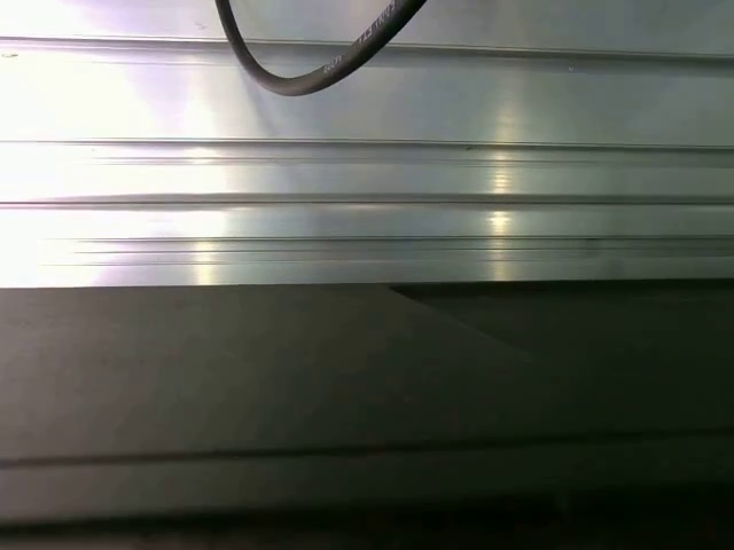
From the camera, how far is the point at 546,95?
Answer: Roughly 209 millimeters
Give me the range from the camera to the point at 117,118.
Answer: Roughly 192 millimeters
Based on this photo, what's the distance between the point at 234,80 and the point at 591,24?
Answer: Roughly 155 millimeters
What distance separates the point at 322,135 from the point at 117,118?
Answer: Roughly 87 millimeters
In this picture, how far from the camera is the point at 102,21?
Answer: Roughly 177 millimeters
Report the point-to-point distance between the point at 482,100 and the point at 546,95.
Answer: Roughly 31 millimeters
Guess how far the point at 322,135 is from the lens.
Answer: Roughly 203 millimeters
does the point at 234,80 sit further than 80 millimeters away from the lens
Answer yes or no.
Answer: Yes
